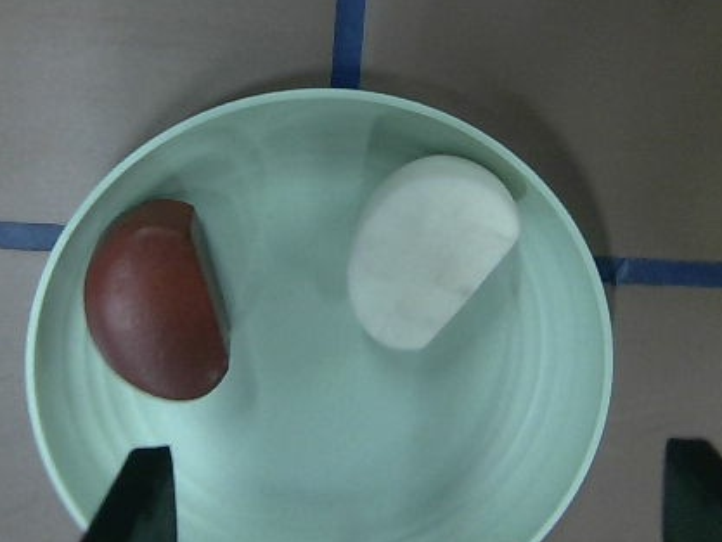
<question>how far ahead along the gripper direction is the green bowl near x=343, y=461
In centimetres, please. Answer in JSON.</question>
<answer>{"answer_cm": 13.7}</answer>
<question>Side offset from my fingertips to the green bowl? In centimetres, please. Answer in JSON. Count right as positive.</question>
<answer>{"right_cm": -1.6}</answer>
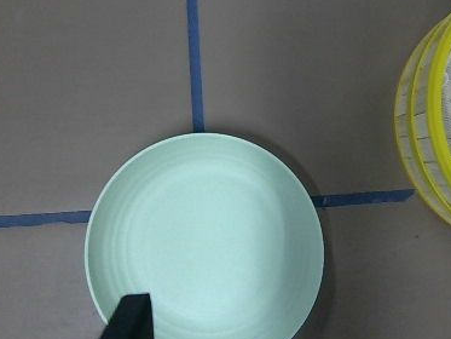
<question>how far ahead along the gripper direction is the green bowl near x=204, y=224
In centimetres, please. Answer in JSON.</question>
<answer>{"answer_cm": 32.4}</answer>
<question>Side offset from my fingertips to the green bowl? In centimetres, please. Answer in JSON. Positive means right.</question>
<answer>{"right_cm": -7.8}</answer>
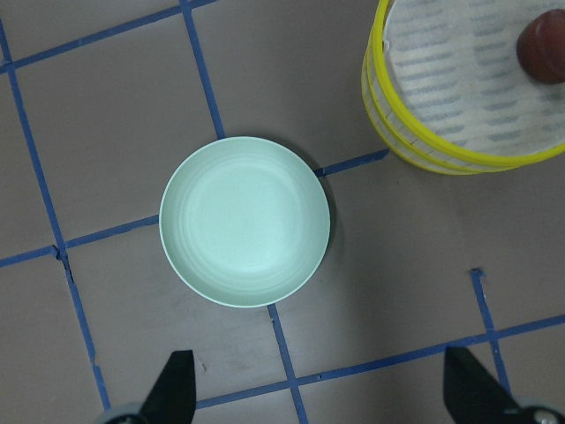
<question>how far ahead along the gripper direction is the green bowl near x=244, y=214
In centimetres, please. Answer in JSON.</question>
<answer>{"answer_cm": 33.8}</answer>
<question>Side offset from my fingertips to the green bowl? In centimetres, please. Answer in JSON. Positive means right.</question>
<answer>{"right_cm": -6.4}</answer>
